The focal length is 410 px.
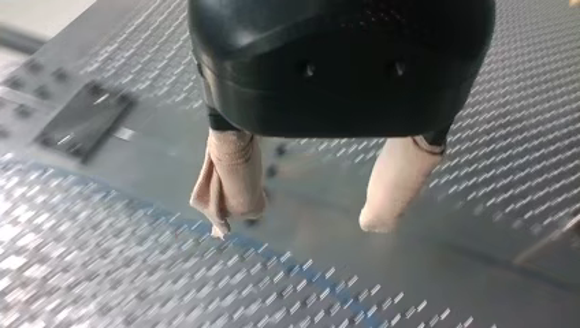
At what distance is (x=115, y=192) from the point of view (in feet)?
1.198

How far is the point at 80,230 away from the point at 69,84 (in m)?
0.176

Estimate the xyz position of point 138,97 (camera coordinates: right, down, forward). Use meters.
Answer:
(-0.163, -0.083, 0.435)

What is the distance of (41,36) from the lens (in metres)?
0.490

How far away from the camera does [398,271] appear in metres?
0.363

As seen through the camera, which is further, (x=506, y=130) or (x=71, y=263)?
(x=506, y=130)

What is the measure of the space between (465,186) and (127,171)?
0.334m

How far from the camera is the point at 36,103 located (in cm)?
40.9

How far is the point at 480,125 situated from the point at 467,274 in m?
0.205

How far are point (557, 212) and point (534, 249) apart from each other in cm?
6.3

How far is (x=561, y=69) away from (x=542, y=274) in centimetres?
35.9

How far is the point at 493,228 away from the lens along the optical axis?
0.406 m

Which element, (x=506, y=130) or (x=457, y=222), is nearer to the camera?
(x=457, y=222)

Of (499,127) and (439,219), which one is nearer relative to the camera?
(439,219)

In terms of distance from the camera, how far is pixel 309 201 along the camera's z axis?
1.284 feet

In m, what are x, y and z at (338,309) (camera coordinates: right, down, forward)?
(0.035, 0.106, 0.334)

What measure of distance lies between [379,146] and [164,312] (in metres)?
0.268

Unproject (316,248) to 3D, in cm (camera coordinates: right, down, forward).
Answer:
(1.9, 6.2, 36.3)

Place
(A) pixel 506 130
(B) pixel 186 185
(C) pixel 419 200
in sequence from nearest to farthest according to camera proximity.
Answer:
(B) pixel 186 185
(C) pixel 419 200
(A) pixel 506 130

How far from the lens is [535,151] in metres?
0.483

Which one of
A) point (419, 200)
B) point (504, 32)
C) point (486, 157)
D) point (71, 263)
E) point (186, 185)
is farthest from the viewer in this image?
point (504, 32)

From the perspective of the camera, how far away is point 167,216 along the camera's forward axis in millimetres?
359

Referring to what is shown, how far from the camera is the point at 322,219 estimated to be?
38.2 cm
